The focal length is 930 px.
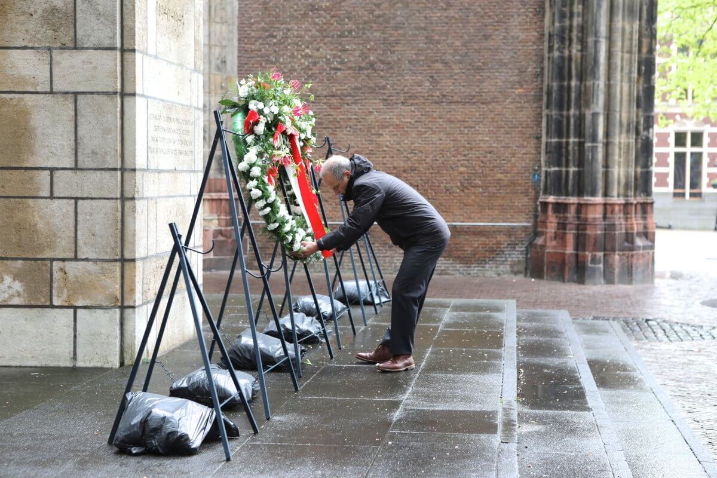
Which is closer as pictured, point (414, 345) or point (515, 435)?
point (515, 435)

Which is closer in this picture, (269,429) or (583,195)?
(269,429)

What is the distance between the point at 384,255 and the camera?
18.6 metres

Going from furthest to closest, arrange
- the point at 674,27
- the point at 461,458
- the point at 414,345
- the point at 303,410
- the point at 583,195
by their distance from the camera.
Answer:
the point at 674,27
the point at 583,195
the point at 414,345
the point at 303,410
the point at 461,458

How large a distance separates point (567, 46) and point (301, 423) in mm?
13207

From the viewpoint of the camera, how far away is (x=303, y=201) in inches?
302

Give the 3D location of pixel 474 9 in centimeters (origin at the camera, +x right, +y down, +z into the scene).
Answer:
(225, -446, 1812)

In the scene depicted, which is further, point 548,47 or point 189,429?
point 548,47

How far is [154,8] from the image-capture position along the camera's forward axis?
7.92m

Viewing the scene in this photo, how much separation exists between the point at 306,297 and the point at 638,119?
961 cm

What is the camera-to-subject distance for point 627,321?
12.8 meters

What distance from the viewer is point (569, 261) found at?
17.5 meters

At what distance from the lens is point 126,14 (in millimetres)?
7527

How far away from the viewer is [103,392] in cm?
676

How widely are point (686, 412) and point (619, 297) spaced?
8.25 meters

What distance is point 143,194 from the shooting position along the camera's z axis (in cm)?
772

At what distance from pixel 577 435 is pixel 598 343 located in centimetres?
452

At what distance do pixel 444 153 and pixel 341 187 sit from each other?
11.1 meters

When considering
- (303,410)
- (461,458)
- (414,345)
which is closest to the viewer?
(461,458)

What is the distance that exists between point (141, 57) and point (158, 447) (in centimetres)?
368

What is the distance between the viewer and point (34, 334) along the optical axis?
7.65 meters

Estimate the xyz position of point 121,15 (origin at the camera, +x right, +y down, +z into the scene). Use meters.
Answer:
(-1.91, -1.80, 7.52)

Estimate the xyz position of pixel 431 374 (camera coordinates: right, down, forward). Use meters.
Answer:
(0.58, 1.09, 7.45)
